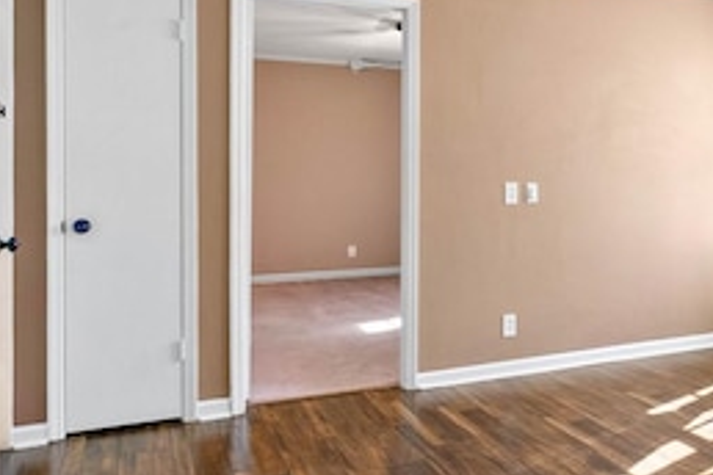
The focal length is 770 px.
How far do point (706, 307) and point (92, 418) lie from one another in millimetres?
3715

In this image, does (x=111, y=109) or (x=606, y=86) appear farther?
(x=606, y=86)

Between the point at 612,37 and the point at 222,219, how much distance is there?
263cm

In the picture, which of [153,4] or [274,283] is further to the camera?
[274,283]

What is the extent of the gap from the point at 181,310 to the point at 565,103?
247 cm

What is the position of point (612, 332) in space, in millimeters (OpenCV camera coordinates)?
(1672, 624, 4837)

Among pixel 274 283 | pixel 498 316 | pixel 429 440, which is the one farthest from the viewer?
pixel 274 283

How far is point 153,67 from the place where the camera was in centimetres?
402

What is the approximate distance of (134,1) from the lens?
13.0 feet

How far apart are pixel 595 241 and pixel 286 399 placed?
2062mm

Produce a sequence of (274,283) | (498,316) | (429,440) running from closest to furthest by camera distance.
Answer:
(429,440) < (498,316) < (274,283)

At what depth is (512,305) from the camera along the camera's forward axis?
4635 millimetres

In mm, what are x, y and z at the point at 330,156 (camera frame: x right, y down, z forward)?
(-227, -987, 9337)

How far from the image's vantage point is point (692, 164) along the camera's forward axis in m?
4.92

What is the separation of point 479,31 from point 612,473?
2.59m

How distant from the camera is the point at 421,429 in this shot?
12.6 ft

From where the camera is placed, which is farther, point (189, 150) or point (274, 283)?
point (274, 283)

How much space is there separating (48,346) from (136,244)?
570 millimetres

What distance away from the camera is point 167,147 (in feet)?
13.3

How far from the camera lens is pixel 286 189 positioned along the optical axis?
9.20m

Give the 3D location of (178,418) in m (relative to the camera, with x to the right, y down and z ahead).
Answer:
(-0.80, 0.86, 4.18)

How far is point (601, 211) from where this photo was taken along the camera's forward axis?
4.76 metres

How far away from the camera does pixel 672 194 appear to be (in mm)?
4898
